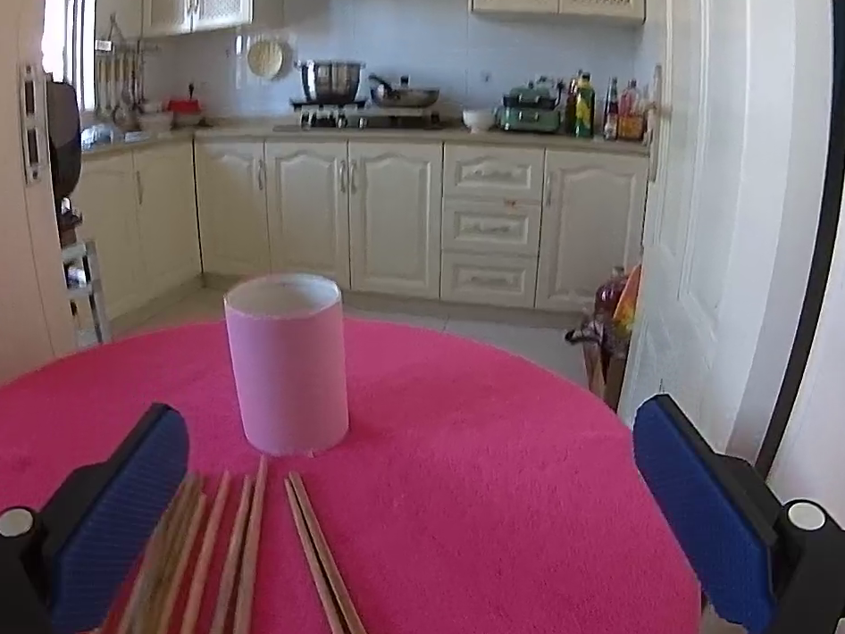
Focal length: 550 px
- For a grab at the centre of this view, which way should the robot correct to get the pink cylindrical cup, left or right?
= left
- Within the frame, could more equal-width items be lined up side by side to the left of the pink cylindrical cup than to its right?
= no
